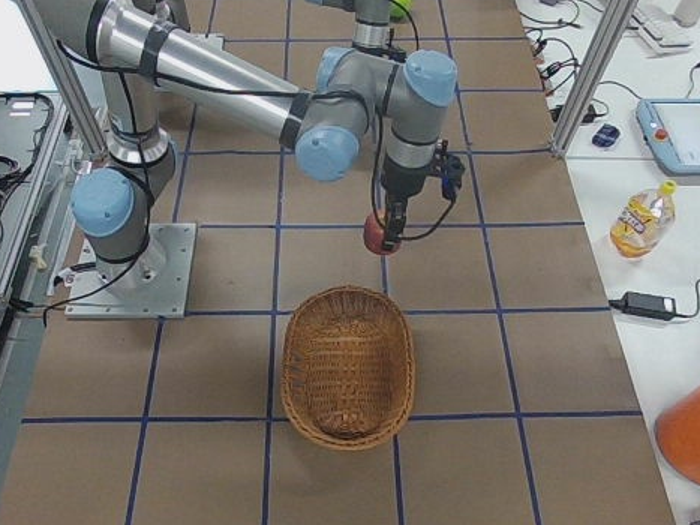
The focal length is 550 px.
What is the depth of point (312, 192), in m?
0.706
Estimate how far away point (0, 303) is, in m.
1.974
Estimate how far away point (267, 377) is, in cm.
110.6
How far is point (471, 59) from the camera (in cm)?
161.1
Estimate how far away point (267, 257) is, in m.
1.257
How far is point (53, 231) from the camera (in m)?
2.320
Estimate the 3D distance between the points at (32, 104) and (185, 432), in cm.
221.6
